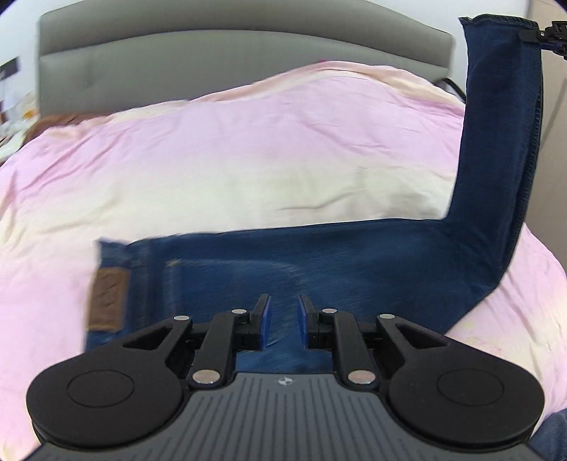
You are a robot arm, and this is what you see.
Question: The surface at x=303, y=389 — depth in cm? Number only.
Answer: 5.6

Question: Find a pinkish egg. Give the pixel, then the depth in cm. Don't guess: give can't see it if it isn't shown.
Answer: can't see it

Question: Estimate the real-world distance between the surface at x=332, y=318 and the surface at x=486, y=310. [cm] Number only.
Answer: 41.2

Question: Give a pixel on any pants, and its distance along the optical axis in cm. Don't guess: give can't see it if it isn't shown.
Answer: x=319, y=262, 33.6 centimetres

